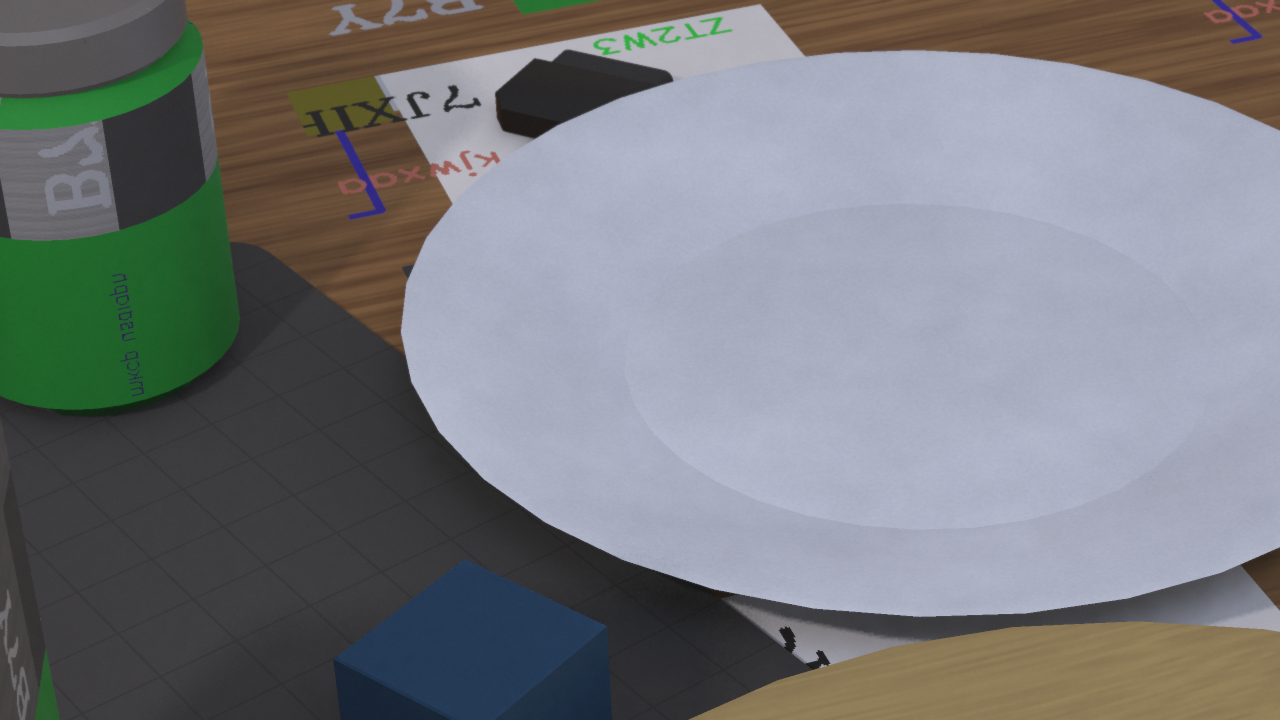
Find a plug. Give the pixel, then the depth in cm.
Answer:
(568,90), 72.9 cm

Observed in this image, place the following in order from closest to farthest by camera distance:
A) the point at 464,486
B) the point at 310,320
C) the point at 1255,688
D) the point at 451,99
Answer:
1. the point at 1255,688
2. the point at 464,486
3. the point at 310,320
4. the point at 451,99

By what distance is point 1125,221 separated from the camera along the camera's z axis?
26.38 inches

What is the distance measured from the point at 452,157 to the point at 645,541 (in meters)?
0.195

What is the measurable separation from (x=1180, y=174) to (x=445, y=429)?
0.664 ft

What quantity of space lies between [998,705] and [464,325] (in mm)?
169

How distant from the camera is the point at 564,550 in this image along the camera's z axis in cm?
57.8

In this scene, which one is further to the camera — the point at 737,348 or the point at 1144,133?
the point at 1144,133

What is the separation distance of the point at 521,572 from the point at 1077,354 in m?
0.142

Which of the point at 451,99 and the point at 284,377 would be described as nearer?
the point at 284,377

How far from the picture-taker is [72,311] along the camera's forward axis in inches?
23.68

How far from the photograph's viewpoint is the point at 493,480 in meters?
0.568

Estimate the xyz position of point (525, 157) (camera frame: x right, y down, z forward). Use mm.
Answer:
(-28, -49, 678)

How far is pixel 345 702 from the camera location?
0.508 meters

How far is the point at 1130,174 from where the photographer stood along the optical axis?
68.0 cm

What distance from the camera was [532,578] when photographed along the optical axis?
0.570 m

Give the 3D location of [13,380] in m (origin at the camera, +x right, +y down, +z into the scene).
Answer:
(-0.138, 0.004, 0.616)

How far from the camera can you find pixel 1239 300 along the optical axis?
63.8cm
